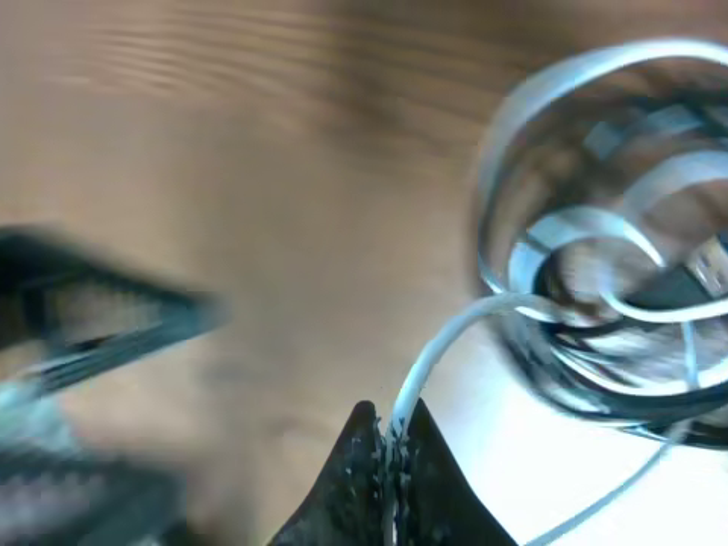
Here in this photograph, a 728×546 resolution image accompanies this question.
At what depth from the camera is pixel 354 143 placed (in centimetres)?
27.0

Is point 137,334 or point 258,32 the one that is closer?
point 137,334

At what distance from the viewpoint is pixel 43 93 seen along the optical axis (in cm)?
58.7

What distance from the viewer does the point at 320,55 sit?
28.0cm

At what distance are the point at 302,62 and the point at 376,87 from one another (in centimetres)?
6.2

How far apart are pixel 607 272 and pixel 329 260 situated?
0.155 m

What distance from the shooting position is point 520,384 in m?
0.220

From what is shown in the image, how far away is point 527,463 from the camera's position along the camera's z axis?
0.731ft

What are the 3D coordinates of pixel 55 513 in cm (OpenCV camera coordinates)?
(-6.3, 4.9, 10.1)

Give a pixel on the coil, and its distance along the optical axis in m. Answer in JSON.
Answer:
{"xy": [669, 288], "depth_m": 0.175}

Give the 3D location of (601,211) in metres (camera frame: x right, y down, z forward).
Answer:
(0.093, -0.024, 0.189)

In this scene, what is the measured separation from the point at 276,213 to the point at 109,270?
0.456 ft

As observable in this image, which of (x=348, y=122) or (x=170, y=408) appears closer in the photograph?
(x=348, y=122)

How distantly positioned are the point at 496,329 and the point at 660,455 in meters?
0.079

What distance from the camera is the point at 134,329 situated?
0.196 m

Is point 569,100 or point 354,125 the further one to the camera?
point 354,125

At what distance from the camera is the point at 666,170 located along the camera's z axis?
17.3 centimetres

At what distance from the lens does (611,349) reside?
190 millimetres
